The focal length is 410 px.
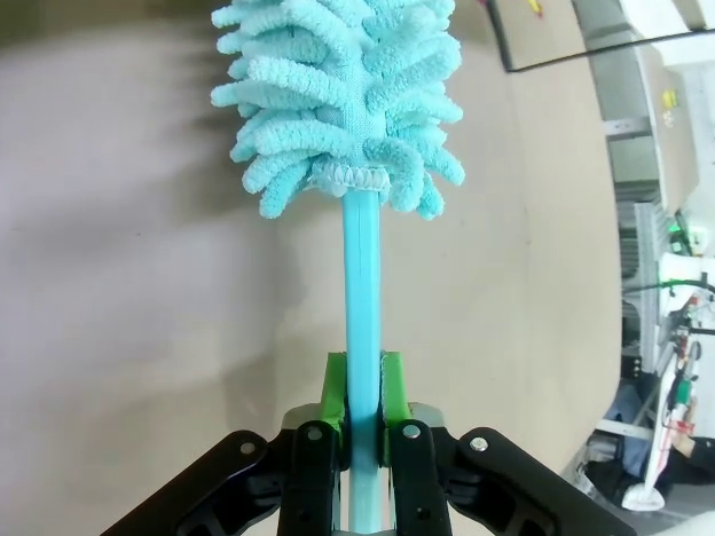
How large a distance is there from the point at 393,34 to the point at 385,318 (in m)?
0.139

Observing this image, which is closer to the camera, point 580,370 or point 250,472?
point 250,472

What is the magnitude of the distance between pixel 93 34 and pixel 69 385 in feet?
0.438

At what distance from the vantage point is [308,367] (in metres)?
0.181

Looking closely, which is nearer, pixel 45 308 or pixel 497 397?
pixel 45 308

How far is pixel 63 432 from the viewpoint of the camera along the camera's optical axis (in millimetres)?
116

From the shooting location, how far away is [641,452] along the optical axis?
4.179ft

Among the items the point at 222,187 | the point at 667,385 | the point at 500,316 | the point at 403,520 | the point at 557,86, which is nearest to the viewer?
the point at 403,520

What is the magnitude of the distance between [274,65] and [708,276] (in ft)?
4.291

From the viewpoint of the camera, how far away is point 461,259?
240mm

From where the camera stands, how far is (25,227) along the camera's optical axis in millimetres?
111

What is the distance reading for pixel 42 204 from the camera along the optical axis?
0.378 ft

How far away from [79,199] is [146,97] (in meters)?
0.047

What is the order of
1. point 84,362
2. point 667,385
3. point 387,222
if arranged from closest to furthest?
1. point 84,362
2. point 387,222
3. point 667,385

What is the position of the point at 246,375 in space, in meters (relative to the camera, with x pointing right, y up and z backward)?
(-0.046, -0.044, -0.163)

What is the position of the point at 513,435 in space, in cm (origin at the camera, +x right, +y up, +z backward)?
(12.0, -12.8, -28.5)

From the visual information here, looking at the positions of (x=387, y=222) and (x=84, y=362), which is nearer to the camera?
(x=84, y=362)

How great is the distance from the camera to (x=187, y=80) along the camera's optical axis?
14.7cm

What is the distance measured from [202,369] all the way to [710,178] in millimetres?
2542

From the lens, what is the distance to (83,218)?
0.125 m

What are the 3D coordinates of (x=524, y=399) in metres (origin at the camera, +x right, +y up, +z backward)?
(0.128, -0.100, -0.290)

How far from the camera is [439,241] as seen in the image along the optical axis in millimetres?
230

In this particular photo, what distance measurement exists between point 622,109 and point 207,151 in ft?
8.159
